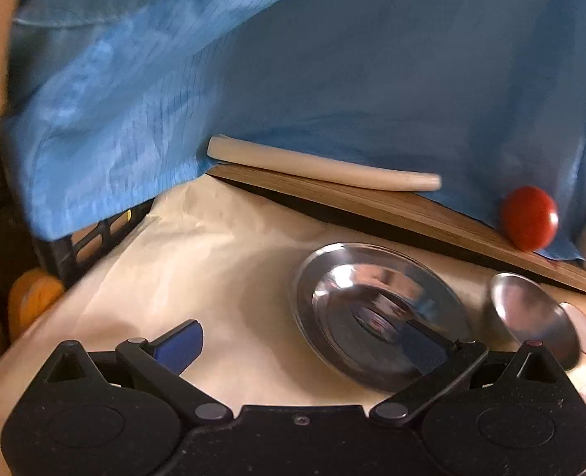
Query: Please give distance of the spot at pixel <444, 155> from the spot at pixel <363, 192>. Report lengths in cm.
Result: approximately 10.5cm
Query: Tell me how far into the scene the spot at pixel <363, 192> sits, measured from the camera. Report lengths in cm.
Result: approximately 29.2cm
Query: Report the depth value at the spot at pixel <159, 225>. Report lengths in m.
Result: approximately 0.274m
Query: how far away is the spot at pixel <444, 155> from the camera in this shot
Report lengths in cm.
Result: approximately 29.7cm
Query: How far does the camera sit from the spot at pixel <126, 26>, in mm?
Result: approximately 98mm
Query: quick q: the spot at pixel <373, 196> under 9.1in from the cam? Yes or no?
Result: no
